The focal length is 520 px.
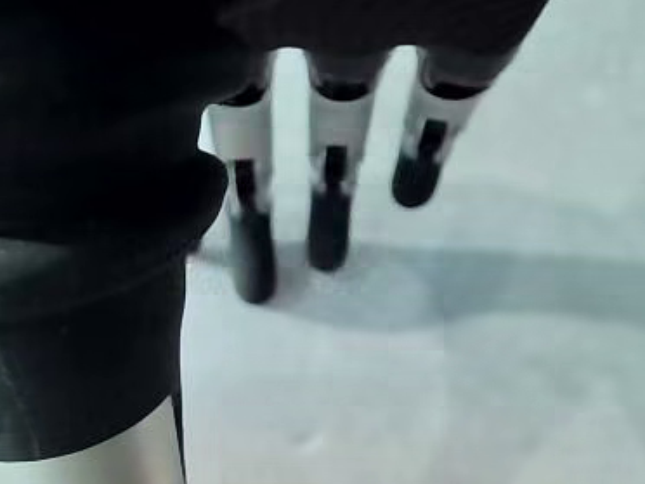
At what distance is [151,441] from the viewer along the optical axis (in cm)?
7.3

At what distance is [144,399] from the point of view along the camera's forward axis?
69 millimetres

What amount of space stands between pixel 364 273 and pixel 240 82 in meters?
0.112

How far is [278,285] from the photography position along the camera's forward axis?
0.534 ft

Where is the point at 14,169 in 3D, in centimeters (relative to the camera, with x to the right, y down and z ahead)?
(-2.8, -0.6, 4.8)

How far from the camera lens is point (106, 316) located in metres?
0.060

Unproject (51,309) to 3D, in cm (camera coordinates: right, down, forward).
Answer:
(-2.9, 0.7, 5.4)

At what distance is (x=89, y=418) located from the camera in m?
0.064

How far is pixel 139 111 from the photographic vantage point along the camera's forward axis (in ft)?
0.170

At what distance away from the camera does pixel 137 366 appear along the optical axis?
0.066m

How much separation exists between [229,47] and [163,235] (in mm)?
21

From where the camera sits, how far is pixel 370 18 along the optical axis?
0.253 feet

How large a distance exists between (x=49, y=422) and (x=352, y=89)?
3.05 inches

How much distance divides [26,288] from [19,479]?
0.031 meters

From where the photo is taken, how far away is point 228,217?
0.160 meters

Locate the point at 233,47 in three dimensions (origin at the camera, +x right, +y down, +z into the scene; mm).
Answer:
(-10, -21, 58)
